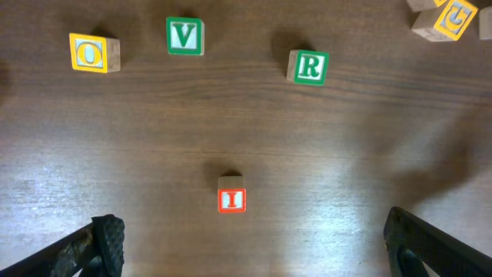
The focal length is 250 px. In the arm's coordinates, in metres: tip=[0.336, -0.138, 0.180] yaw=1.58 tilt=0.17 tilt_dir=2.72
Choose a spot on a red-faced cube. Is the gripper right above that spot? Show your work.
Red-faced cube: at (231, 193)
Going straight down, the gripper lands at: (233, 118)
Error right in the image ≈ -0.003 m
Error up in the image ≈ -0.078 m
Image right, in the arm's axes = (cos(yaw), sin(yaw)) = (cos(1.58), sin(1.58)) = (-0.009, 1.000)
Image up, in the arm's axes = (-sin(yaw), cos(yaw)) = (-1.000, -0.009)
Move = error right * image right + error up * image up = -0.003 * (-0.009, 1.000) + (-0.078) * (-1.000, -0.009) = (0.078, -0.002) m
Target = tip + move = (0.336, -0.138) + (0.078, -0.002) = (0.414, -0.140) m
Length of the move = sqrt(0.078^2 + (-0.002)^2) = 0.078 m
Lined up (within 0.02 m)? 0.078 >= 0.02, so no
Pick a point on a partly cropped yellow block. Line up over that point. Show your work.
Partly cropped yellow block: at (441, 24)
Going straight down, the gripper lands at: (233, 118)
Error right in the image ≈ 0.193 m
Error up in the image ≈ 0.097 m
Image right, in the arm's axes = (cos(yaw), sin(yaw)) = (cos(1.58), sin(1.58)) = (-0.009, 1.000)
Image up, in the arm's axes = (-sin(yaw), cos(yaw)) = (-1.000, -0.009)
Move = error right * image right + error up * image up = 0.193 * (-0.009, 1.000) + 0.097 * (-1.000, -0.009) = (-0.099, 0.192) m
Target = tip + move = (0.336, -0.138) + (-0.099, 0.192) = (0.237, 0.054) m
Length of the move = sqrt((-0.099)^2 + 0.192^2) = 0.216 m
Already lined up (within 0.02 m)? 0.216 >= 0.02, so no
